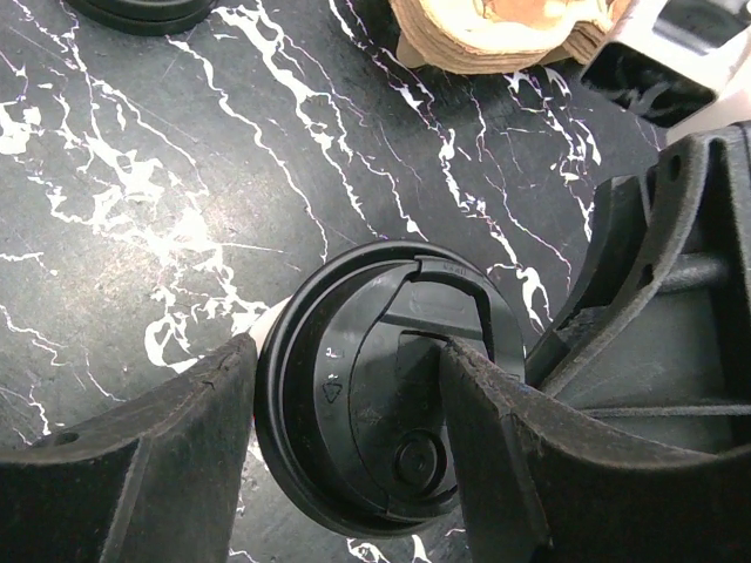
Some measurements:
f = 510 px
from the fingertips, is the black plastic lid at x=351, y=428 under 2 inches away -> Yes
